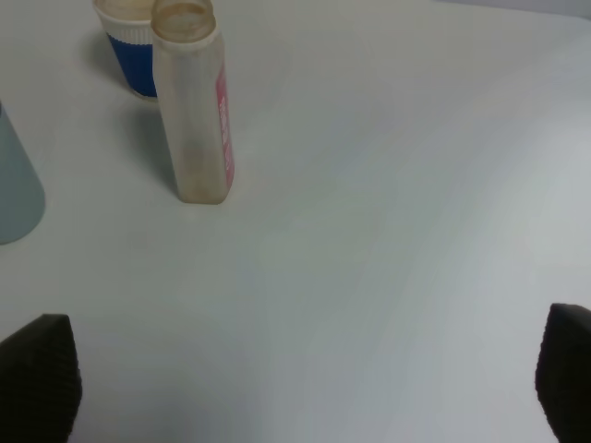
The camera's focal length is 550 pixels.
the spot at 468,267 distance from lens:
40.2cm.
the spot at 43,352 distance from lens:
10.4cm.
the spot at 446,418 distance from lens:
33.6cm.
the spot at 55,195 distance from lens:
42.9cm.
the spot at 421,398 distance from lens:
34.3cm.
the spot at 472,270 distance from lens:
40.0cm.
